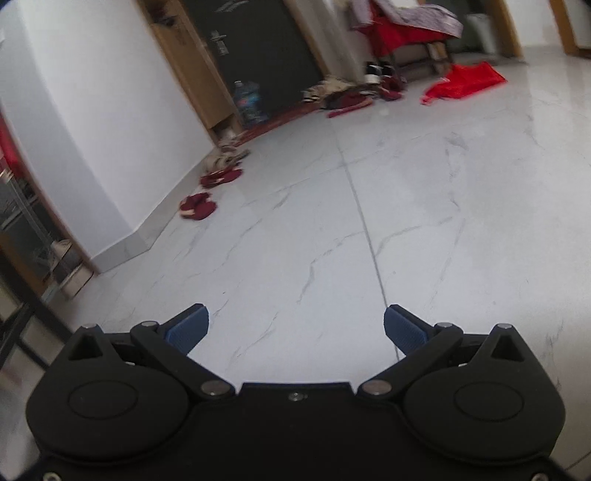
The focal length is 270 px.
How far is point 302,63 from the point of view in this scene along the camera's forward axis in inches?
83.12

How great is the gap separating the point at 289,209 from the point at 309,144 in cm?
54.7

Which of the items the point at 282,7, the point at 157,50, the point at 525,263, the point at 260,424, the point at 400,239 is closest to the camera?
the point at 260,424

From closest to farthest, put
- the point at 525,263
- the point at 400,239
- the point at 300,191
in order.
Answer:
the point at 525,263 → the point at 400,239 → the point at 300,191

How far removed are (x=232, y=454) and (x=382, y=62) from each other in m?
1.555

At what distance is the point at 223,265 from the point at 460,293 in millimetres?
500

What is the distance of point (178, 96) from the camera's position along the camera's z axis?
1496mm

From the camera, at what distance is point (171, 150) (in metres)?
1.325

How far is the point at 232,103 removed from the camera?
7.167ft

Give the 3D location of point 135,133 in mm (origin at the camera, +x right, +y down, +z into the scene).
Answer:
(-777, -522, 1091)

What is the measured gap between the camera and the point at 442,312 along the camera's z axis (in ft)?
0.963

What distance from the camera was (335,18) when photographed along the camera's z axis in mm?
1168

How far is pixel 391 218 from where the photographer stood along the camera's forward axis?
49.0 centimetres

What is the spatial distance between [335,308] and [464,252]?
0.206 metres

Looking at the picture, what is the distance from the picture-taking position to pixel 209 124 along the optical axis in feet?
5.741

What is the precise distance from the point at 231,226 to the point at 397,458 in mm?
787

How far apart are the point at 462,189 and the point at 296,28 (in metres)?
2.353

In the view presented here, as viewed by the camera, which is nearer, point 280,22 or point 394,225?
point 394,225

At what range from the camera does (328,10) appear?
3.833 ft

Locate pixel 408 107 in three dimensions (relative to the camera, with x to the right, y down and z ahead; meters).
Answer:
(0.478, -0.572, 1.005)

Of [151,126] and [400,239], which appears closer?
[400,239]

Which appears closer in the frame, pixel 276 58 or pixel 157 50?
pixel 157 50

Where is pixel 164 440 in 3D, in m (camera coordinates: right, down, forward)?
(-0.024, 0.037, 0.037)
